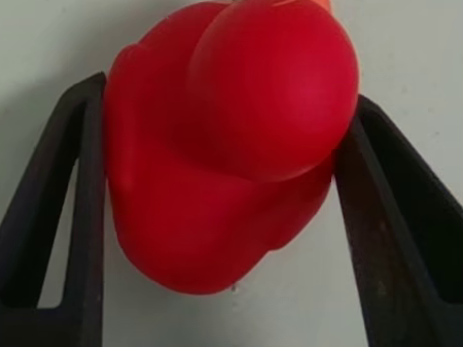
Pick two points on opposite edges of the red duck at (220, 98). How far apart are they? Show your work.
Actual span ≈ 4.9 cm
Edge pixels: (189, 6), (271, 249)
Apparent span = √((271 - 189)² + (249 - 6)²) = 256 px
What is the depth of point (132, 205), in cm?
12.4
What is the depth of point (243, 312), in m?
0.137
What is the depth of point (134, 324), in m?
0.135
